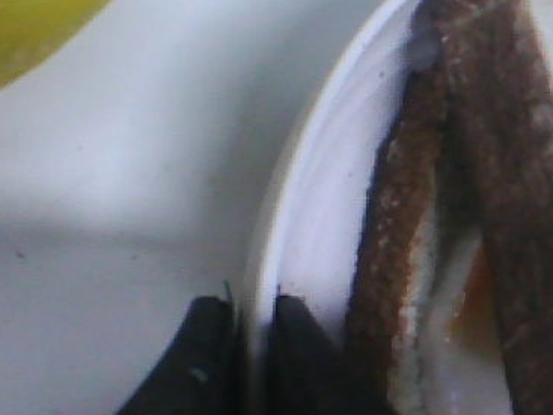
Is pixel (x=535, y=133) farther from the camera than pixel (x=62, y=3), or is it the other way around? Between pixel (x=535, y=133) and pixel (x=62, y=3), the object deeper in the scene is pixel (x=535, y=133).
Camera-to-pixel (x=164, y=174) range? From the lens, pixel (x=164, y=174) is about 5.8 inches away.
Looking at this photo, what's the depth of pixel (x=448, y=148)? Pixel (x=448, y=148) has a depth from the camera of 6.3 inches.
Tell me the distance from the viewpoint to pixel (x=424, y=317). Pixel (x=424, y=317) is at a depth of 6.1 inches.
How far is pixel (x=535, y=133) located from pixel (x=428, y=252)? The vector from pixel (x=535, y=133) to pixel (x=428, y=252) has a length of 1.3 inches.
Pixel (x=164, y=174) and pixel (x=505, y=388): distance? Taking depth into account, pixel (x=164, y=174) and pixel (x=505, y=388) are 3.3 inches apart.
